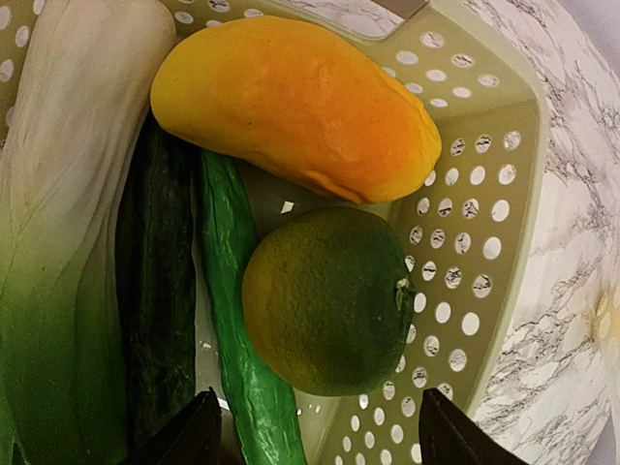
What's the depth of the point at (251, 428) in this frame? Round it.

around 13cm

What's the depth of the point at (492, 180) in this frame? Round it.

around 12cm

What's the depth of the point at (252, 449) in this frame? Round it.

around 13cm

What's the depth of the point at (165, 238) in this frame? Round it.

around 11cm

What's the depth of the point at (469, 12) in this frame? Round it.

around 8cm

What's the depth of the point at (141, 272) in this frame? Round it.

around 10cm

